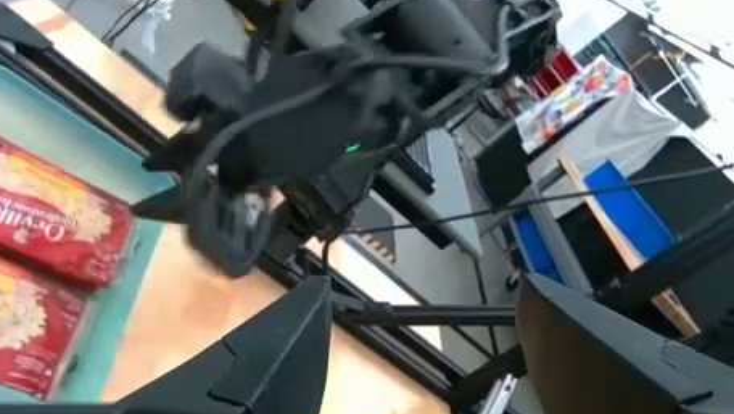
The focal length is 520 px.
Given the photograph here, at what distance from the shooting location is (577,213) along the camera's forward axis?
3.496 metres

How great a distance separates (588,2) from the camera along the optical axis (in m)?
4.555

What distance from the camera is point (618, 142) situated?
4.044 m

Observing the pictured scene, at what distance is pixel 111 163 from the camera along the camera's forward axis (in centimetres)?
52.4

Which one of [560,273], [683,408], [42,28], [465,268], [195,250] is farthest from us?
[465,268]

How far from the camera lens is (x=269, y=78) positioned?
0.277 m

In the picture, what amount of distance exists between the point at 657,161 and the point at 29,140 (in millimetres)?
4117

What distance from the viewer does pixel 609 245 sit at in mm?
3028

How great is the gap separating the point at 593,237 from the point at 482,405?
8.998 ft

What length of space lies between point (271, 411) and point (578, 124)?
14.988 ft

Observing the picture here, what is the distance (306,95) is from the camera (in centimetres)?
27.5

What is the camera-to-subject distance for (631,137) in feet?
13.233

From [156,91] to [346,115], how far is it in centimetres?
50.6

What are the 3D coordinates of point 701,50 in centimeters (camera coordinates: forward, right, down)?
(395.0, 258.5, -120.8)

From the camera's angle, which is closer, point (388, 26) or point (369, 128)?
point (369, 128)

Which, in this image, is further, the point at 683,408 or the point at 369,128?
the point at 369,128

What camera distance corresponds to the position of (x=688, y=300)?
8.935 feet

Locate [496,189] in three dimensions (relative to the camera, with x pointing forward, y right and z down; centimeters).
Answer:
(417.2, 104.2, -14.1)

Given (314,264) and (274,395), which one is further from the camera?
(314,264)

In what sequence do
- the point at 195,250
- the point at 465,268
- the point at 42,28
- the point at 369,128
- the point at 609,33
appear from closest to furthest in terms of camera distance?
1. the point at 369,128
2. the point at 195,250
3. the point at 42,28
4. the point at 465,268
5. the point at 609,33

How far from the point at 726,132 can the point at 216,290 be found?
4450 mm

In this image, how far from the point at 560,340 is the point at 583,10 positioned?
521.6cm

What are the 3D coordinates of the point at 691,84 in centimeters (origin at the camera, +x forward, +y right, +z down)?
(416.3, 264.3, -99.6)
